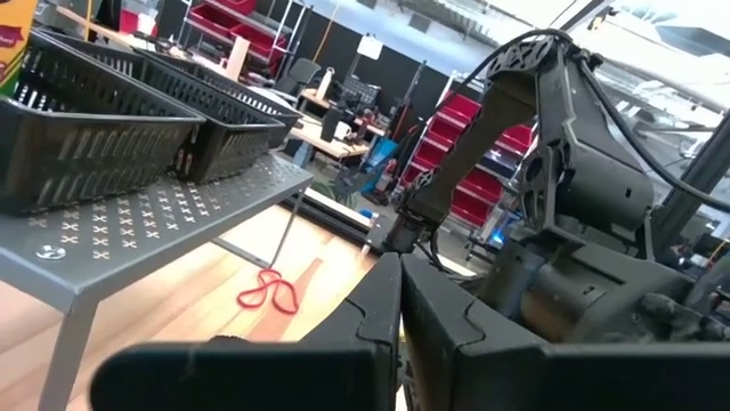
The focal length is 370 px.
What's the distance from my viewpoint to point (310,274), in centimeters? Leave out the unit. 51.2
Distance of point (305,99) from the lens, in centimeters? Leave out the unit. 344.9
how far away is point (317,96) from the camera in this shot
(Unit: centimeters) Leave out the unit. 346.4
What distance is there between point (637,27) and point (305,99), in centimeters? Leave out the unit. 304.0
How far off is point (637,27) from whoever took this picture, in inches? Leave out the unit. 127.8
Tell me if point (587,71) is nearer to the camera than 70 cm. yes
